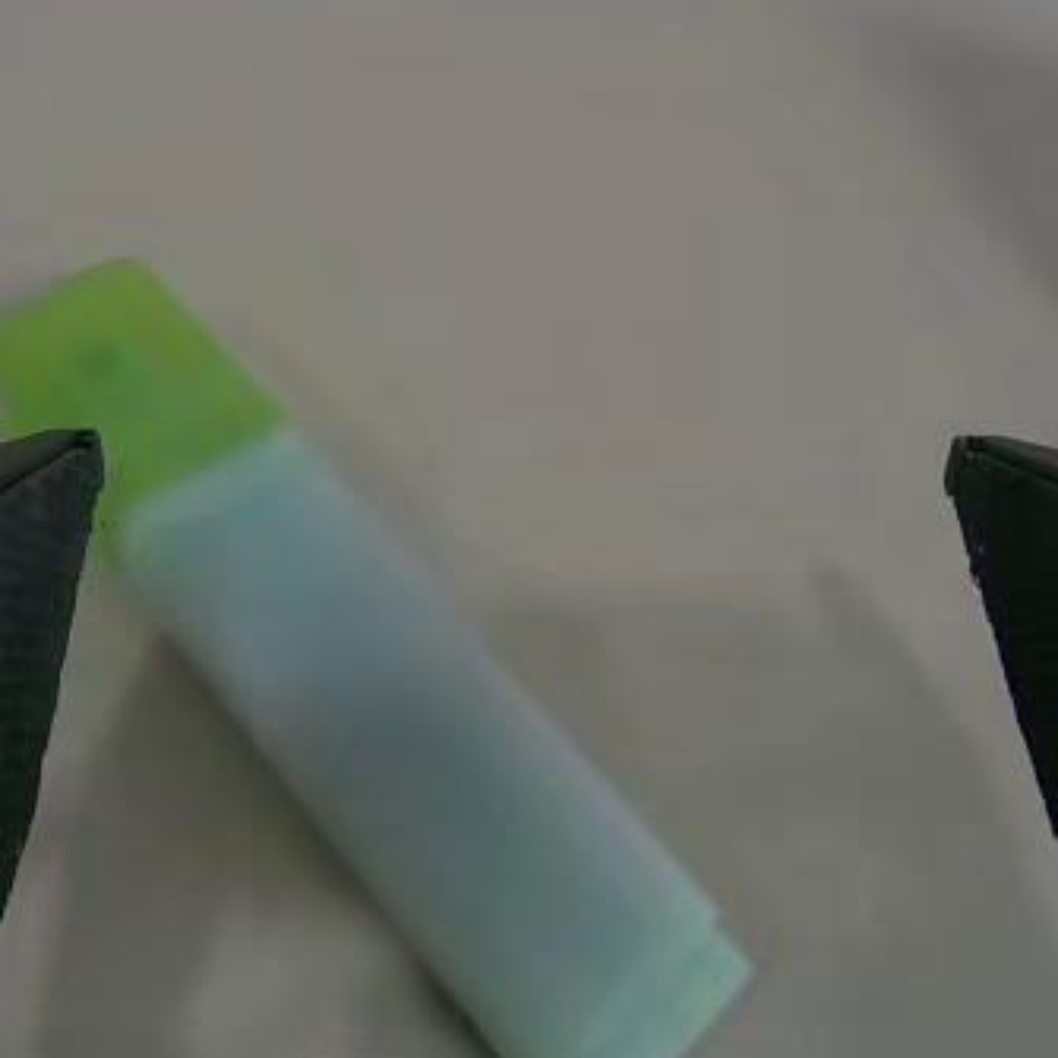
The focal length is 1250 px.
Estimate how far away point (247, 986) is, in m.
0.108
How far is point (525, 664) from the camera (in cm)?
12.8
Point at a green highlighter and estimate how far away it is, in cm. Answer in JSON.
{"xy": [557, 920], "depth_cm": 10.8}
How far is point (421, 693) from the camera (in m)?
0.116
